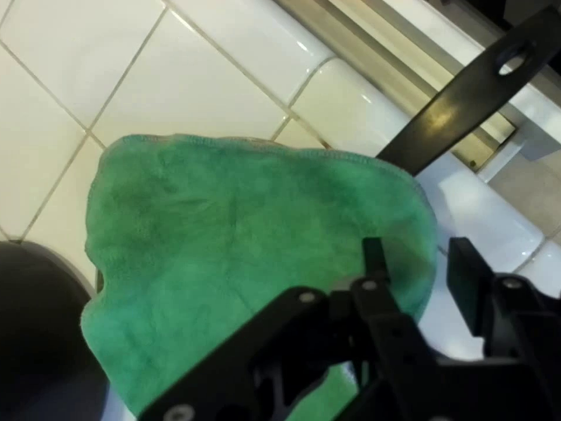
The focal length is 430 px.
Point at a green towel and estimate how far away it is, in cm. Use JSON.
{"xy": [229, 220], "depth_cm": 20.3}
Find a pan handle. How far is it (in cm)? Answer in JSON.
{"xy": [479, 91], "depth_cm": 18.1}
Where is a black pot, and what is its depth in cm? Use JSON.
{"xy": [35, 379], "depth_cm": 25.0}
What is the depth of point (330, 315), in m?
0.120
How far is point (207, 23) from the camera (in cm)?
27.1
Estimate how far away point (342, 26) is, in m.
0.423
